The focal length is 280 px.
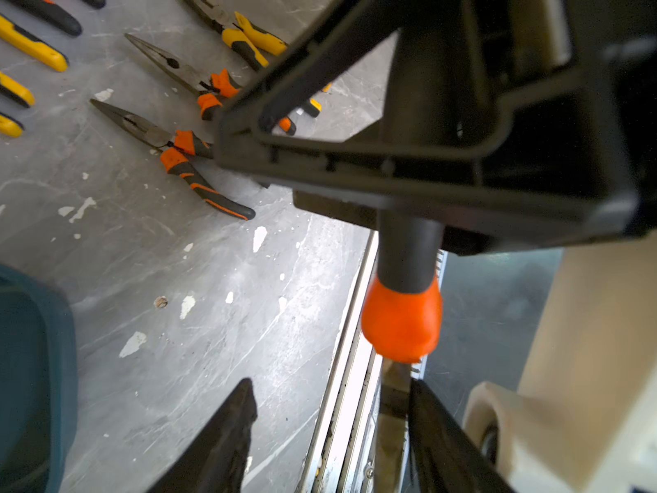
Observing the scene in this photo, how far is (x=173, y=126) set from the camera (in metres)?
0.264

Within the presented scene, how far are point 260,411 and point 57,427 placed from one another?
156 mm

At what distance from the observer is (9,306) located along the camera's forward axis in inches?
7.99

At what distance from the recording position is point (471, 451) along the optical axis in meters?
0.064

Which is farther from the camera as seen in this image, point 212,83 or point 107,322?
point 212,83

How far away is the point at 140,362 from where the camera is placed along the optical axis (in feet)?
0.779

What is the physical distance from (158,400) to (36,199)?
18.3cm

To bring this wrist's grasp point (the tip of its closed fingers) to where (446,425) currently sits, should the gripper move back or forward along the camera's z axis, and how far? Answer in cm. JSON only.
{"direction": "back", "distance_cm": 2.5}

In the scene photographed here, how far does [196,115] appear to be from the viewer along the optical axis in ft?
0.901

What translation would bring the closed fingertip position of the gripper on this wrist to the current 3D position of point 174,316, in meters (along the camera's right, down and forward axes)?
(-0.140, 0.012, 0.155)

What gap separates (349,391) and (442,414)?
269 mm

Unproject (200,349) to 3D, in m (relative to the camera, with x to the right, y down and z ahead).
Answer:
(-0.119, 0.090, 0.259)

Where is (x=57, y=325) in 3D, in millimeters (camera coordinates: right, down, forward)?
(-170, 46, 173)

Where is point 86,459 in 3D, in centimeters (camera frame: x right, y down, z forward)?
(-18.8, 15.5, 21.7)

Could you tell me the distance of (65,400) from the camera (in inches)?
6.92

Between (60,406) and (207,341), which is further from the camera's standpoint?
(207,341)

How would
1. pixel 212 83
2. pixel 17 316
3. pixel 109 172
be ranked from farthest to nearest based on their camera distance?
1. pixel 212 83
2. pixel 109 172
3. pixel 17 316

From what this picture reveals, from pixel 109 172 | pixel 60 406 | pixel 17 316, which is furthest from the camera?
pixel 109 172

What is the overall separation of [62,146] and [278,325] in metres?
0.240

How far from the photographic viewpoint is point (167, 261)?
0.253 metres

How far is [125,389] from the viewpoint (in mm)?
231

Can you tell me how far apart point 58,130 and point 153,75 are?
91mm

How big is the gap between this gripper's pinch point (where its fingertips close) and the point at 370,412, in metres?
0.272

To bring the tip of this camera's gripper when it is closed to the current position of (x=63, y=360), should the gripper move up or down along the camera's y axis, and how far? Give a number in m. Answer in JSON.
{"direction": "down", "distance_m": 0.019}

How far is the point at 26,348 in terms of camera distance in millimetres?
206

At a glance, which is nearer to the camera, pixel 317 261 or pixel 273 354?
pixel 273 354

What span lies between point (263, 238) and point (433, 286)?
236 mm
